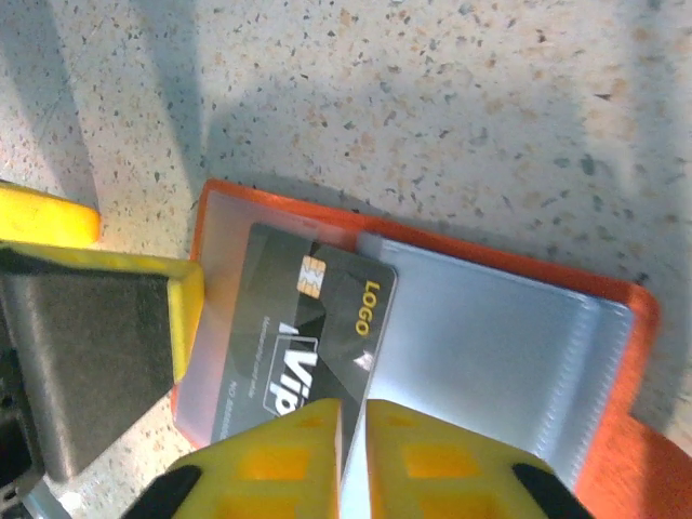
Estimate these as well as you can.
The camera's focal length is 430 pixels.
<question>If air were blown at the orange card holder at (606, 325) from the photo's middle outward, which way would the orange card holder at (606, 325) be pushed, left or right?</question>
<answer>right</answer>
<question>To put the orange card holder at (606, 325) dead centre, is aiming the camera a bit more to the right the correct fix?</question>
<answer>yes</answer>
